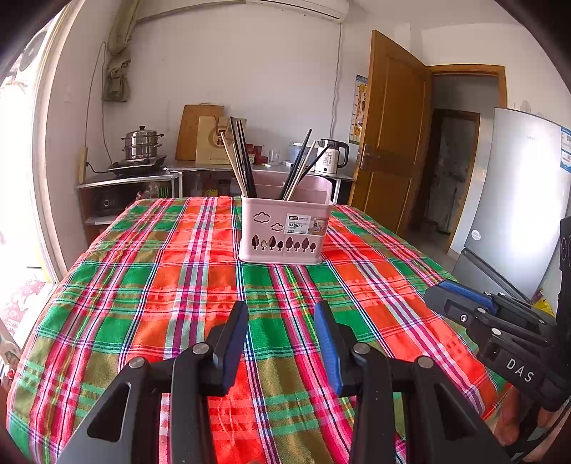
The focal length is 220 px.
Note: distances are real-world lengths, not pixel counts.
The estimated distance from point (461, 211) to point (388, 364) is three thousand one hundred seven millimetres.
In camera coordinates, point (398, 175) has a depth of one thousand five hundred thirty-three millimetres.
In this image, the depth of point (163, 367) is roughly sixty-five millimetres.
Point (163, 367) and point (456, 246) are three thousand two hundred thirteen millimetres apart.
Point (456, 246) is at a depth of two thousand two hundred forty-three millimetres.
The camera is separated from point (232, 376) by seventy-three millimetres.
